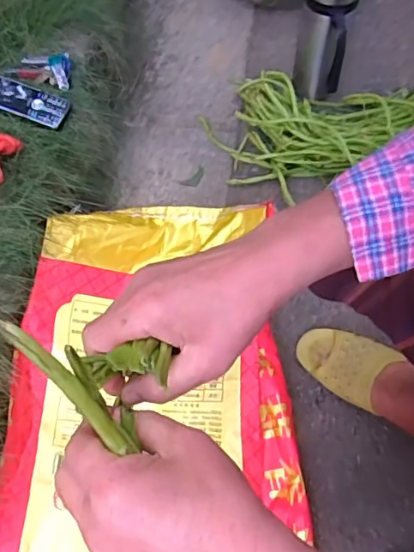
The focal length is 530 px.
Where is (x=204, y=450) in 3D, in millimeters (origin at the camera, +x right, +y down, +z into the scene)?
(-2, 92, 283)

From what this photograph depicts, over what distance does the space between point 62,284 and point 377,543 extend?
537mm

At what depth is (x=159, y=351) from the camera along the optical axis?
311mm

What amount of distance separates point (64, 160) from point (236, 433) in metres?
0.449

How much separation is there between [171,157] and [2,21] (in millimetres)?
358

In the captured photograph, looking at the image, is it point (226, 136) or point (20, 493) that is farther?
point (226, 136)

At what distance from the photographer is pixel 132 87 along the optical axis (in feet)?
3.356

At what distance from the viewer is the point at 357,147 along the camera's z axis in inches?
34.09

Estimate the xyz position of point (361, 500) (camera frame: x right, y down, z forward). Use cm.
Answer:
(20.1, 29.5, 71.6)

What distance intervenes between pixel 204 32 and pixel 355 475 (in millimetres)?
870

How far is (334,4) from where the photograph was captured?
2.661 feet

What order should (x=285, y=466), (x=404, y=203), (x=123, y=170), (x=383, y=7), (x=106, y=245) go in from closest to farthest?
1. (x=404, y=203)
2. (x=285, y=466)
3. (x=106, y=245)
4. (x=123, y=170)
5. (x=383, y=7)

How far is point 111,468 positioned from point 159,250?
0.581 metres

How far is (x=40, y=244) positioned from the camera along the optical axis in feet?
2.378

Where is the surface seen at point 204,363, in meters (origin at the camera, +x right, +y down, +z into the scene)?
(-0.002, 0.052, 0.317)

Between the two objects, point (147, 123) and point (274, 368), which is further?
point (147, 123)

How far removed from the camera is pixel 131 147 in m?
0.965

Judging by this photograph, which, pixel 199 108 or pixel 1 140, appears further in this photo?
pixel 199 108

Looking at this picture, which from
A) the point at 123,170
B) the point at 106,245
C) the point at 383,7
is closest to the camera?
the point at 106,245

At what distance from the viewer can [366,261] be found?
31.8cm

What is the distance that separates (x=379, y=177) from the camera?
0.318 m

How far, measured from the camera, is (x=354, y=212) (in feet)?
1.025

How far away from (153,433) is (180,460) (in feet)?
0.111
